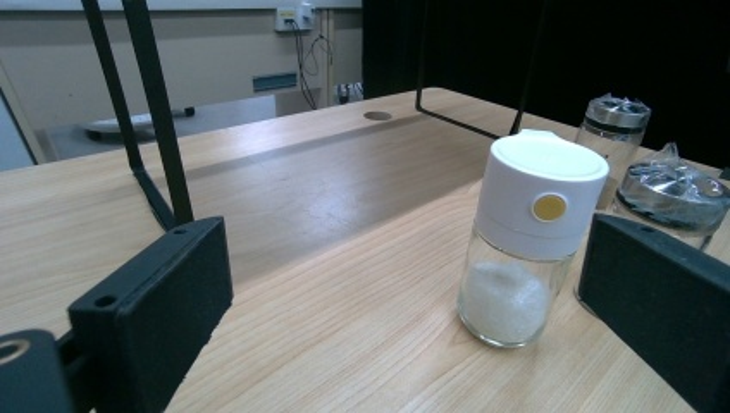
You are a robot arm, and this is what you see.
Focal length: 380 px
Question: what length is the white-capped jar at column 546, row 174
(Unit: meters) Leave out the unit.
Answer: 0.146

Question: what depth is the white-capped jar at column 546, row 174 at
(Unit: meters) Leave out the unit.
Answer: 0.190

